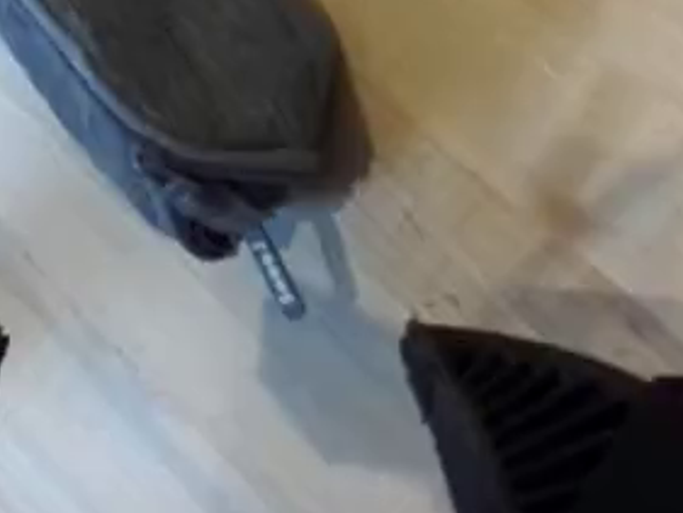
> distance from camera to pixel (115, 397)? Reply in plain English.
The depth is 341 mm.
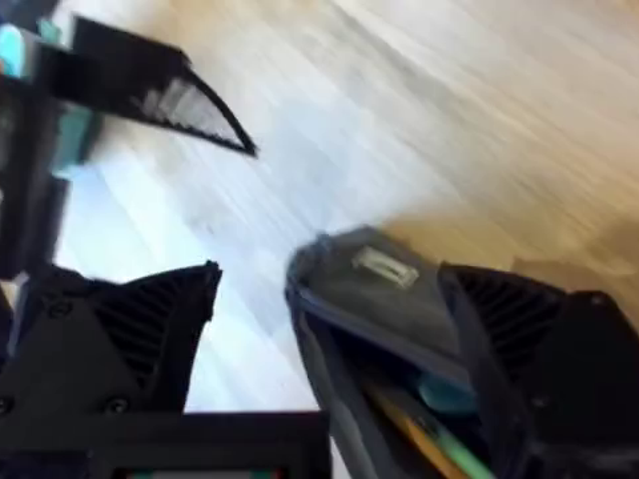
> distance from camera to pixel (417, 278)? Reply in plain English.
The depth is 300 mm.
